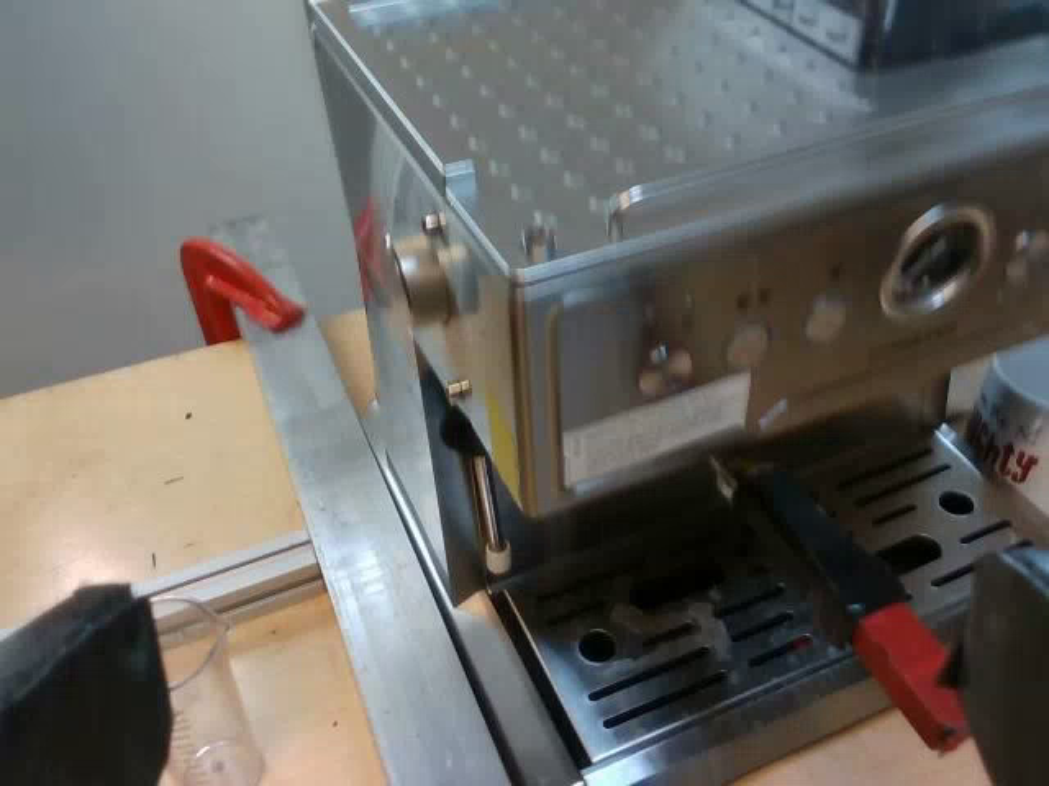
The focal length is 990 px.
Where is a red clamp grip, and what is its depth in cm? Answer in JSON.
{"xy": [894, 642], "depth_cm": 33.1}
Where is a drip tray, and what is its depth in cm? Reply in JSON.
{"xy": [649, 645], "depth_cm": 49.6}
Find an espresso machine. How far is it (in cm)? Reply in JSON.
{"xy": [672, 236], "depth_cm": 28.5}
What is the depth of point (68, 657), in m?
0.087
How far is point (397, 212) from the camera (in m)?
0.380
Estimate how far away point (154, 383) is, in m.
0.750
